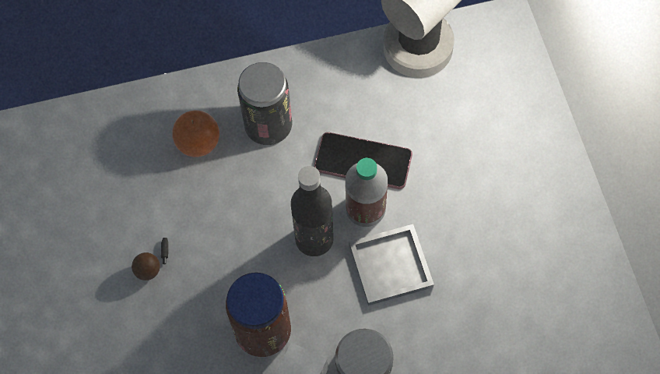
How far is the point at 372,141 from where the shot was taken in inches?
69.14

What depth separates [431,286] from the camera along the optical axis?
165.2cm

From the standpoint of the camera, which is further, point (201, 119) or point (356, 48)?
point (356, 48)

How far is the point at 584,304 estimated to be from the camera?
5.394 feet

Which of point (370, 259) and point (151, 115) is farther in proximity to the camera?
point (151, 115)

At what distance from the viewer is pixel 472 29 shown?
6.068 feet

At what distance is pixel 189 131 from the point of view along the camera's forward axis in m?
1.703

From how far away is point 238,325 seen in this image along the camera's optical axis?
150.5cm

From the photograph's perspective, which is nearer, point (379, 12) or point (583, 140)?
point (583, 140)

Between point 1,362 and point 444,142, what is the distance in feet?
2.516

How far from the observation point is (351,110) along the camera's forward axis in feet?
5.872

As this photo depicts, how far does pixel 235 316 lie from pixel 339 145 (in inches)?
15.25

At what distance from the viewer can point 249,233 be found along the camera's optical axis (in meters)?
1.702

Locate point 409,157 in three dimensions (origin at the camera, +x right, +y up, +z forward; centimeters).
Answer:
(12.8, 4.8, 174.3)

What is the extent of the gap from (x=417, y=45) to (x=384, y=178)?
0.886 feet

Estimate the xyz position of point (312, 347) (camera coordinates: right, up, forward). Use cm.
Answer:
(-2.6, -24.0, 162.4)

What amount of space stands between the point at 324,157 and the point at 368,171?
0.601 feet
